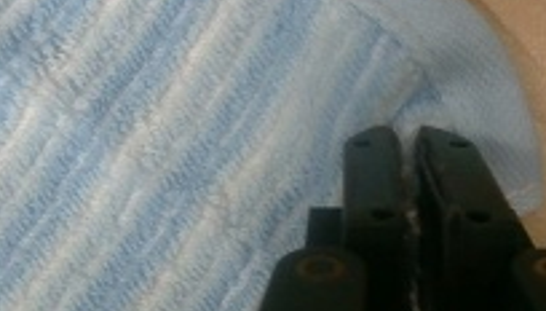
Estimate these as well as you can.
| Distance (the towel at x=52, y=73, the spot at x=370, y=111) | 6.0 cm |
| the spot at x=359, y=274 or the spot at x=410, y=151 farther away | the spot at x=410, y=151 |
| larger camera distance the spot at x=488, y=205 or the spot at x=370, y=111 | the spot at x=370, y=111 |
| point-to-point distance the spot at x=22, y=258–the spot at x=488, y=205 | 8.8 cm |
